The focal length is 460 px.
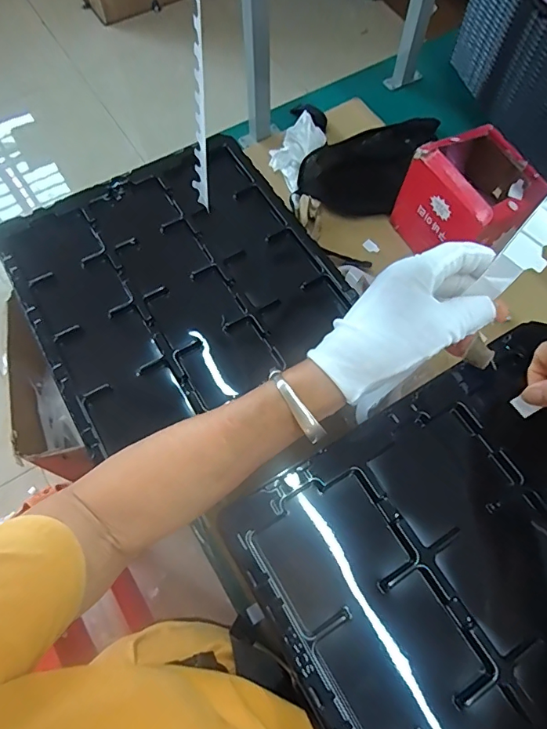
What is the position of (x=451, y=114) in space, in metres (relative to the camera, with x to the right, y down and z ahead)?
(0.331, -0.463, 0.857)

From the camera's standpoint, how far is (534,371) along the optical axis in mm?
366

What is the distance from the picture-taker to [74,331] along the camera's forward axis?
511 millimetres

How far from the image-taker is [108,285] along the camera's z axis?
21.06 inches

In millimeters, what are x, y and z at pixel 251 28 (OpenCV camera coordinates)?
(-31, -460, 634)

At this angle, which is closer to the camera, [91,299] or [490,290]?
[490,290]

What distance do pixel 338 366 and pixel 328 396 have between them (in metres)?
0.020

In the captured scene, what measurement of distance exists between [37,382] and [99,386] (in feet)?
2.746

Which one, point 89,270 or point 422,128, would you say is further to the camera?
point 422,128

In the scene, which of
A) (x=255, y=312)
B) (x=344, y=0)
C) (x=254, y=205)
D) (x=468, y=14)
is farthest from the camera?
(x=344, y=0)

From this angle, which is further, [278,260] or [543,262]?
[278,260]

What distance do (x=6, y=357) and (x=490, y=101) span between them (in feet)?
3.853

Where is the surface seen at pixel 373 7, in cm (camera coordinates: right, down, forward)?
(40.0, -142.8, 184.9)

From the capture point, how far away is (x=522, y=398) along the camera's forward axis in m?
0.374

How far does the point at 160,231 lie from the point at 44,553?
1.337 feet

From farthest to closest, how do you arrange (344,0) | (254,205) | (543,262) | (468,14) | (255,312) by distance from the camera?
(344,0) > (468,14) > (254,205) > (255,312) > (543,262)

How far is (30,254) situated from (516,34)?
813mm

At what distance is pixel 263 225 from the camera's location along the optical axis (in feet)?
1.858

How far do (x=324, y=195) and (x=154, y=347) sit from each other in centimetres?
40.9

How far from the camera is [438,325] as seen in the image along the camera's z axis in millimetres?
282

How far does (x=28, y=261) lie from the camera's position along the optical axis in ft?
1.771

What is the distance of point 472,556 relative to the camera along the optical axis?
1.465 feet

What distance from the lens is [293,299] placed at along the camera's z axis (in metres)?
0.532
